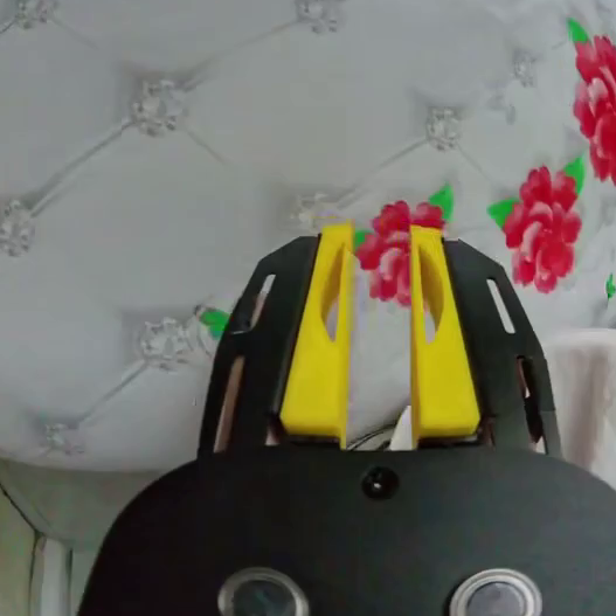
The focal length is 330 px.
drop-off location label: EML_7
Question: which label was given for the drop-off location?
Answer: EML_7

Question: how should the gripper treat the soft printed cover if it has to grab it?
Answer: Pinch a loose fold gently and lift slowly so the fabric doesn't snag or tear.

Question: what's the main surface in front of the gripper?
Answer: A pale grey-white fabric-like cover with a floral, tufted-look print.

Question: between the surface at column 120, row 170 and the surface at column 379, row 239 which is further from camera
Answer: surface at column 379, row 239

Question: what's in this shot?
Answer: A black gripper with two yellow fingers is pointed at a pale cover printed with a tufted pattern and red flowers with green leaves.

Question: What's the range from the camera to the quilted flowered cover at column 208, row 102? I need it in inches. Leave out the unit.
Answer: 6.3

